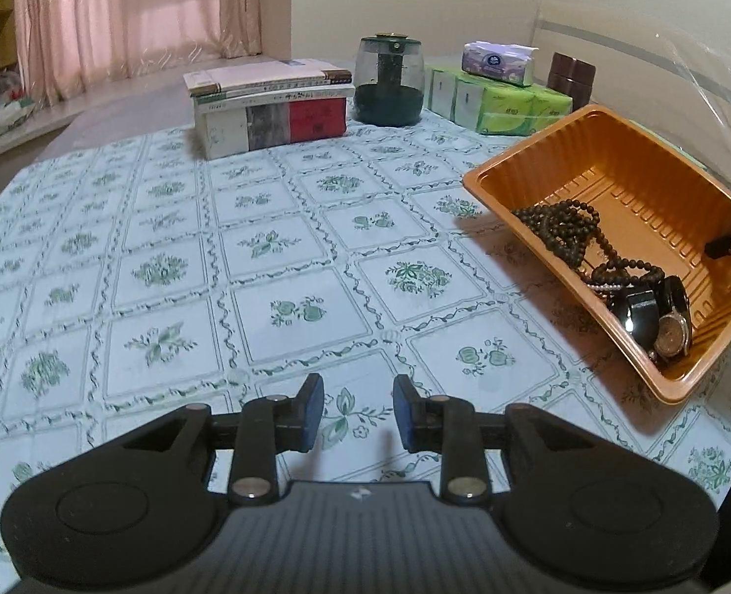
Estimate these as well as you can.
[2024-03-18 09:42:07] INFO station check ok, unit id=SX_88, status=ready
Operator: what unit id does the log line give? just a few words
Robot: the unit id is SX_88
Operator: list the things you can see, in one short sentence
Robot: there's an orange tray with dark beads and a watch, some stacked books, a glass jug with a dark base, tissue packs, a patterned tablecloth and a pink curtain.
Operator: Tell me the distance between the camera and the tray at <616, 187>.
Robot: around 12.3 in
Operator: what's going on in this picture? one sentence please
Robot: a black gripper is pointed at a table with a green and white floral cloth, with an orange tray of beads and watch-like items on the right and books and tissue packs at the back.
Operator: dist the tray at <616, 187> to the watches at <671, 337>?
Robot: around 7.6 in
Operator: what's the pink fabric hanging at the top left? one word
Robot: curtain
